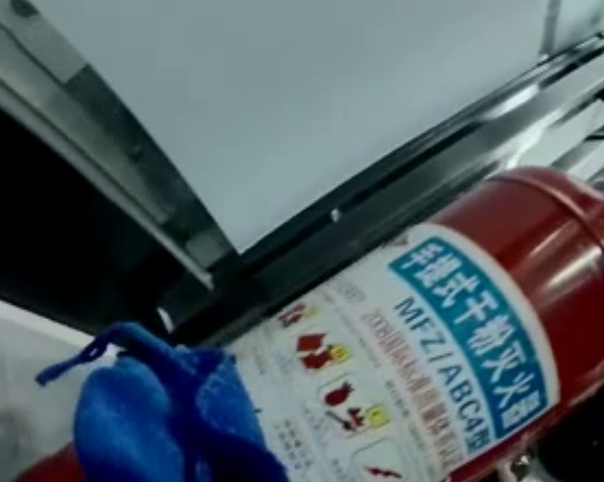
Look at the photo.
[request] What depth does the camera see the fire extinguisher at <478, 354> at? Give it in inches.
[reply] 4.9 in.
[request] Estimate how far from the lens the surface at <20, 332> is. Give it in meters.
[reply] That's 0.242 m.
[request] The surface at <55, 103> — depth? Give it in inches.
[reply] Around 8.3 in.
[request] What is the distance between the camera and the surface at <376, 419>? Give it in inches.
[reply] It's 4.6 in away.
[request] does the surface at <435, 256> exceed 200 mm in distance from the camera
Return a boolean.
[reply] false
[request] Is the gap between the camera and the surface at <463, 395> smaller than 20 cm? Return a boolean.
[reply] true
